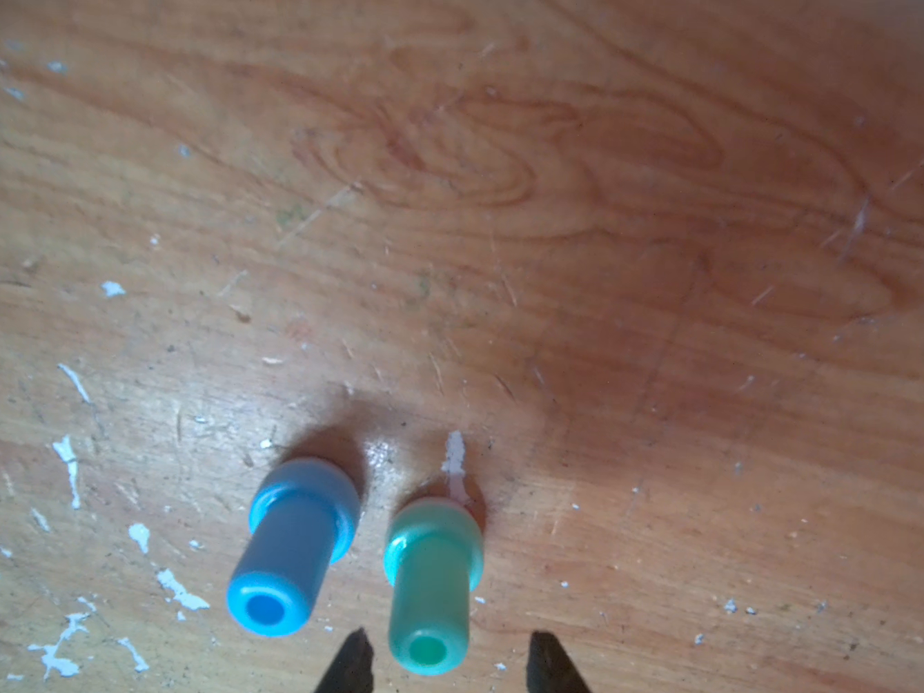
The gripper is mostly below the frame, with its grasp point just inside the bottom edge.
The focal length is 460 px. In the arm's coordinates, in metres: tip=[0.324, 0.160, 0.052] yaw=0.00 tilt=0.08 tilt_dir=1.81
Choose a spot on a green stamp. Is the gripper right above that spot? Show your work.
Green stamp: pixel (433, 589)
Where the gripper would land: (455, 648)
Offset right in the picture ≈ -0.005 m
Offset up in the picture ≈ 0.009 m
Picture right, in the arm's axes = (cos(yaw), sin(yaw)) = (cos(0.00), sin(0.00)) = (1.000, 0.000)
Picture up, in the arm's axes = (-sin(yaw), cos(yaw)) = (0.000, 1.000)
Move = offset right · picture right + offset up · picture up = -0.005 · (1.000, 0.000) + 0.009 · (0.000, 1.000) = (-0.005, 0.009) m
Goal = tip + move = (0.324, 0.160) + (-0.005, 0.009) = (0.319, 0.169) m
Length of the move = √((-0.005)² + 0.009²) = 0.010 m
Lined up (within 0.02 m)? 0.010 < 0.02, so yes
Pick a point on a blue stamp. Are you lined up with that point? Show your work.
Blue stamp: pixel (297, 553)
Where the gripper would land: (455, 648)
Offset right in the picture ≈ -0.032 m
Offset up in the picture ≈ 0.019 m
Picture right, in the arm's axes = (cos(yaw), sin(yaw)) = (cos(0.00), sin(0.00)) = (1.000, 0.000)
Picture up, in the arm's axes = (-sin(yaw), cos(yaw)) = (0.000, 1.000)
Move = offset right · picture right + offset up · picture up = -0.032 · (1.000, 0.000) + 0.019 · (0.000, 1.000) = (-0.032, 0.019) m
Goal = tip + move = (0.324, 0.160) + (-0.032, 0.019) = (0.292, 0.179) m
Length of the move = √((-0.032)² + 0.019²) = 0.037 m
Lined up (within 0.02 m)? 0.037 ≥ 0.02, so no
